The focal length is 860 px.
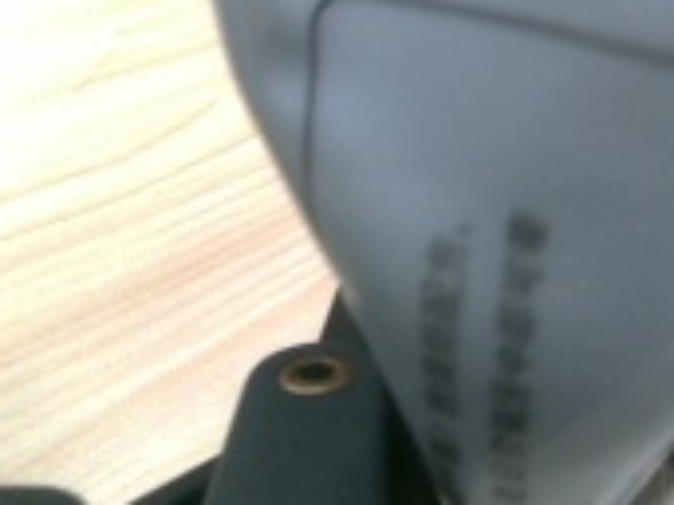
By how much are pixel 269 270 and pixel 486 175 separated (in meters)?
0.238

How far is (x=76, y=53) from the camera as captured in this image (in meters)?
0.332

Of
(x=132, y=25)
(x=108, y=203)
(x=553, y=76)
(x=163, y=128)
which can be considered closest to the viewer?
(x=553, y=76)

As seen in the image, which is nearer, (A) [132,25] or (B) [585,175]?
(B) [585,175]

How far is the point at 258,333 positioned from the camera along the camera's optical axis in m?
0.275

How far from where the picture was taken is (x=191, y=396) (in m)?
0.256

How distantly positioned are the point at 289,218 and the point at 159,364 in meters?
0.074

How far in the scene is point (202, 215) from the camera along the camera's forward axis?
299mm

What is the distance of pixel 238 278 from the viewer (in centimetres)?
28.6

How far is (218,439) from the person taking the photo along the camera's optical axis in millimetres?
250

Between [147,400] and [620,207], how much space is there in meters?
0.214

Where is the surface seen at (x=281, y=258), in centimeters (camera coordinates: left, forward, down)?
(1.7, 29.6, 0.2)

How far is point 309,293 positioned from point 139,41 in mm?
130

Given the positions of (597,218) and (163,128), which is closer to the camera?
(597,218)

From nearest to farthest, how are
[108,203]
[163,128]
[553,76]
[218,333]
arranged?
[553,76] → [218,333] → [108,203] → [163,128]

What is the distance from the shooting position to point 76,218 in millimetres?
285

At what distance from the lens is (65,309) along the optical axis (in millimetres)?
263

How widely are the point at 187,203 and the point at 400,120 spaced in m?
0.250

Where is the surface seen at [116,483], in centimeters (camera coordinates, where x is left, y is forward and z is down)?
(5.5, 23.6, 5.8)

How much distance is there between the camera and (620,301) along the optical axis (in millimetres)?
59

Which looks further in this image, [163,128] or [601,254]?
[163,128]

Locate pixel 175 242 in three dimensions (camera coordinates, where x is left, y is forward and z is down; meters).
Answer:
(0.051, 0.289, -0.004)

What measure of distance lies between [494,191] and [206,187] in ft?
0.844
